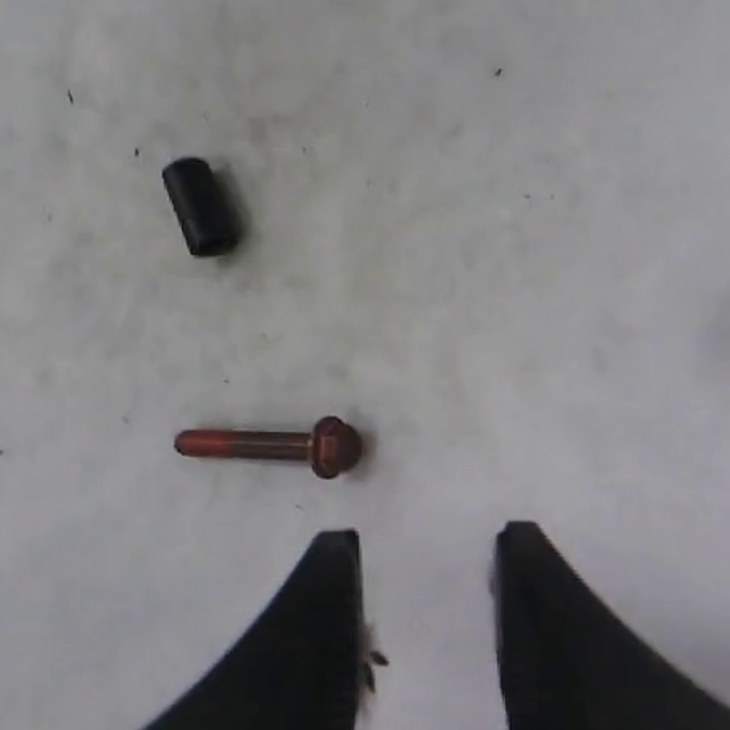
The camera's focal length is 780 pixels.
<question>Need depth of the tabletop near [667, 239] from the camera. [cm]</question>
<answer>Close to 21.9cm.</answer>
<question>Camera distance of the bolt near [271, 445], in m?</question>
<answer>Roughly 0.255m from the viewpoint.</answer>
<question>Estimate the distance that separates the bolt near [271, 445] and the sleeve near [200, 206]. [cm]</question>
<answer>Close to 8.5cm.</answer>
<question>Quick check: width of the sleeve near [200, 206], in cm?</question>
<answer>I'd estimate 2.0cm.</answer>
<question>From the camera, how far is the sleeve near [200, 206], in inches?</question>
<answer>About 10.5in.</answer>
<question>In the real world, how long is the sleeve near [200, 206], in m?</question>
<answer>My estimate is 0.034m.</answer>
